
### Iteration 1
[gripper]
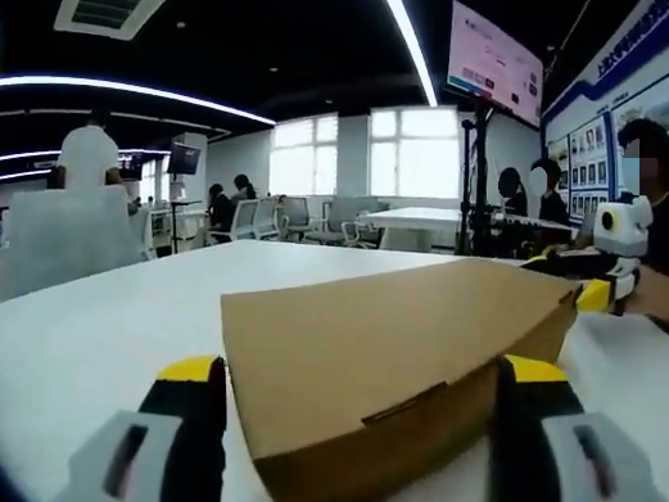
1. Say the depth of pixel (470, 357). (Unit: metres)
around 0.111 m
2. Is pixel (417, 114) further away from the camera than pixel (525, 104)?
yes
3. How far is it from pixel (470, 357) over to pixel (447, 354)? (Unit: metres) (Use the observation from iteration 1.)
around 0.012 m
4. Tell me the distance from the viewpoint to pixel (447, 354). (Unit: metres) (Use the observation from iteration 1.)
around 0.116 m

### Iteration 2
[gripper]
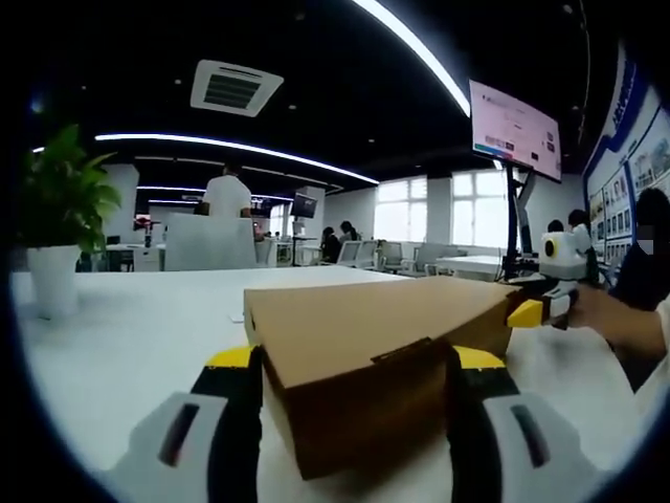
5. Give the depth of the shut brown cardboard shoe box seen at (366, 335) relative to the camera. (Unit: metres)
around 0.113 m
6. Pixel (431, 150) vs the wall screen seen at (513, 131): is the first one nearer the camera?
no
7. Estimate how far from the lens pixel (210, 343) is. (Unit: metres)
around 0.240 m
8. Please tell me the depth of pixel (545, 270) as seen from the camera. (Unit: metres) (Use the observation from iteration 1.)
around 0.273 m
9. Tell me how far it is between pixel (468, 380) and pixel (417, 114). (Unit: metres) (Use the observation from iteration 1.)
around 5.242 m
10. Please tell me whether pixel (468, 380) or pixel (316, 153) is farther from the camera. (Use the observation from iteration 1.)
pixel (316, 153)
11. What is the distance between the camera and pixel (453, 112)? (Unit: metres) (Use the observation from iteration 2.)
around 2.482 m
